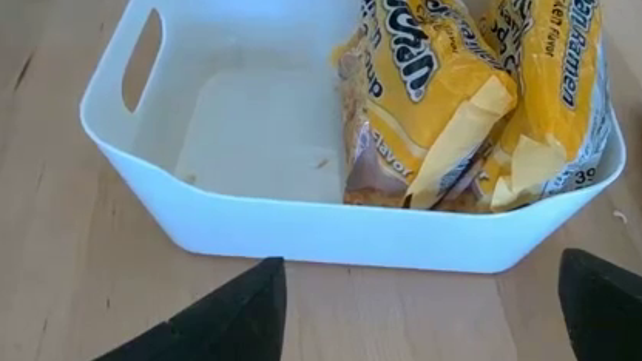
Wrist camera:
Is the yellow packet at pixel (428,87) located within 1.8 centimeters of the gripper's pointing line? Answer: No
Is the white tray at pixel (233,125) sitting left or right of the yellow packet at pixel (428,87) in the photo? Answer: Left
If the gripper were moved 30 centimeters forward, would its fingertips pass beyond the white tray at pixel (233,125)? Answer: Yes
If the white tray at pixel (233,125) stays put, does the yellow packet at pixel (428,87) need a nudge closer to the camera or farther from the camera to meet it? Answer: Farther
